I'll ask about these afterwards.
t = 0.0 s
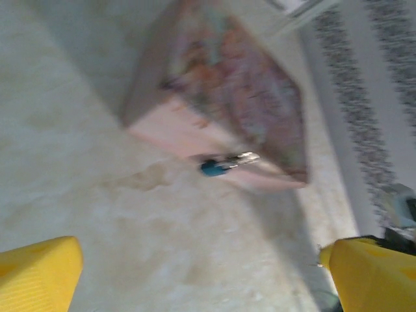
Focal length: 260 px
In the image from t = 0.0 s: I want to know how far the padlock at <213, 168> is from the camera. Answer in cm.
30.1 cm
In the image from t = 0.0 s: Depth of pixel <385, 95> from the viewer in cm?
66.5 cm
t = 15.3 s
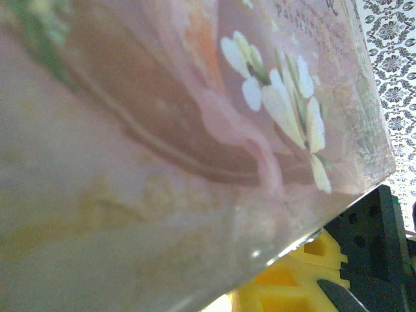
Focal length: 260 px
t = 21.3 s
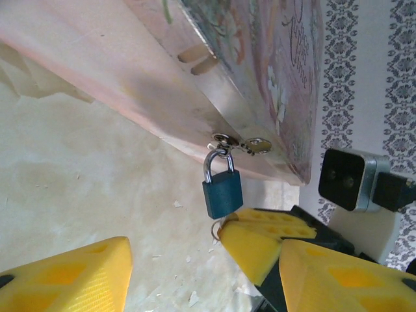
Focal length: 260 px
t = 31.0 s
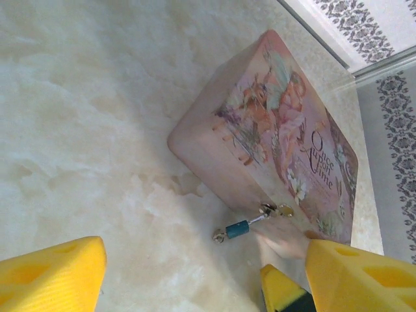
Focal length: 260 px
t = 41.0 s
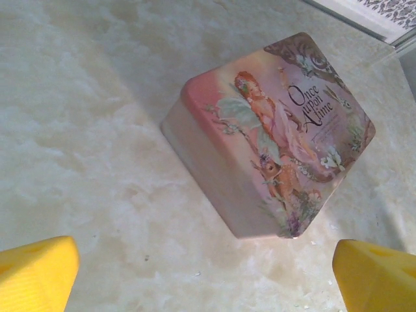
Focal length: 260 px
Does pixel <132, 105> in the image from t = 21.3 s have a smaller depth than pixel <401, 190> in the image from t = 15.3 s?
yep
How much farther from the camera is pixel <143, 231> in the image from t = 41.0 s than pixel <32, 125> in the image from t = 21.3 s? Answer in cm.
14.3 cm
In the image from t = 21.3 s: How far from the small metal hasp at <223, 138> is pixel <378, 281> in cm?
9.6 cm
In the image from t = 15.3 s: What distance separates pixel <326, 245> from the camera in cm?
12.7 cm
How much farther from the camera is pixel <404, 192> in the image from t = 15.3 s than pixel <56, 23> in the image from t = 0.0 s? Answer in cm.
31.4 cm
